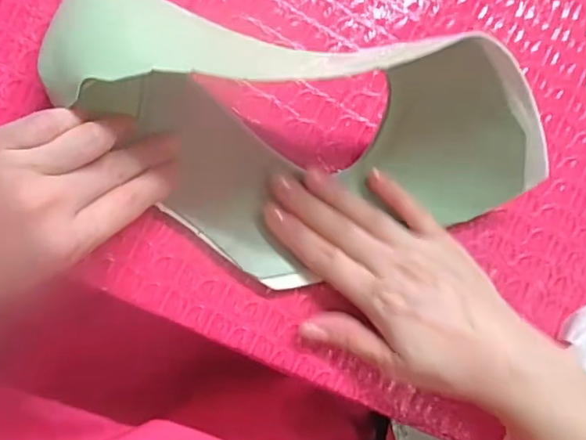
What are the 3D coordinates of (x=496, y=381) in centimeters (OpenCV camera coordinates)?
(9.8, 7.8, 27.7)

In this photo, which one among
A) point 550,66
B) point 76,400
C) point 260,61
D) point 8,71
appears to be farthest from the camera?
point 76,400

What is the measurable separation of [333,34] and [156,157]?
122mm

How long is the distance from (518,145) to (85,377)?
33.3cm

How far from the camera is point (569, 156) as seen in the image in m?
0.343

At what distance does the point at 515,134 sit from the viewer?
0.288 meters

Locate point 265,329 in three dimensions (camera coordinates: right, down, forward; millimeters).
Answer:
(-15, 59, 296)

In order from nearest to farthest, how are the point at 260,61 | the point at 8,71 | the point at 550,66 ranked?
1. the point at 260,61
2. the point at 8,71
3. the point at 550,66

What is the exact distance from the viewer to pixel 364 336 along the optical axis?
0.288 m

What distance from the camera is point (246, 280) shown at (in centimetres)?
29.2

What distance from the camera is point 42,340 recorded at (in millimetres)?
400

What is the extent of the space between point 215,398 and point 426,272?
19.8cm

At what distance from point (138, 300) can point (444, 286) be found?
0.158m

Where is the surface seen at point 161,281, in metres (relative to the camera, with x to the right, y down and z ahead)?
(-0.069, 0.032, 0.282)

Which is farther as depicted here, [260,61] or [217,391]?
[217,391]

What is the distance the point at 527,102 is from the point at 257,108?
5.31 inches

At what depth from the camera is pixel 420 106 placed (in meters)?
0.281

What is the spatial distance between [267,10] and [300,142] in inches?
2.89

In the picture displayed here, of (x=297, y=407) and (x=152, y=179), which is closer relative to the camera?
(x=152, y=179)

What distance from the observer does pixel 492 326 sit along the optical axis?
28.4 centimetres

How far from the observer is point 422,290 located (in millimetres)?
282

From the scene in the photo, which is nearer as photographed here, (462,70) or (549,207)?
(462,70)

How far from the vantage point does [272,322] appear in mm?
297
